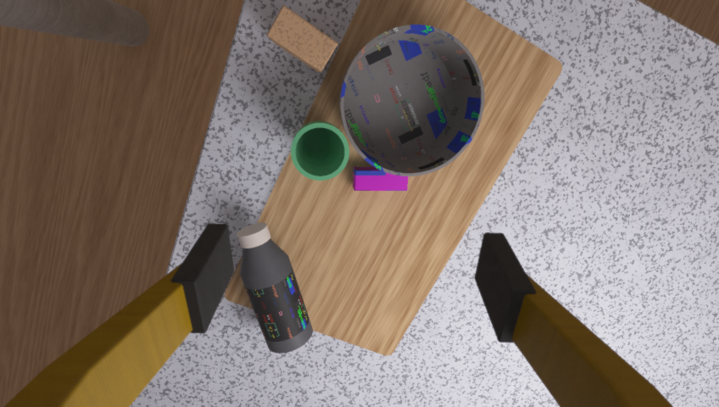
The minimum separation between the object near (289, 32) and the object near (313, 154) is 4 cm.
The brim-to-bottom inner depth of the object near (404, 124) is 6 cm.
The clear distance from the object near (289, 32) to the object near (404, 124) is 2 cm.
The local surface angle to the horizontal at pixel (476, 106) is 87°.
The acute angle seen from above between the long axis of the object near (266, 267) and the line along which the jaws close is 74°.
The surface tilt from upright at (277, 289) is 68°.
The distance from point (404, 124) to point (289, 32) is 15 cm.
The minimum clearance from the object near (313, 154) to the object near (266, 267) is 7 cm.
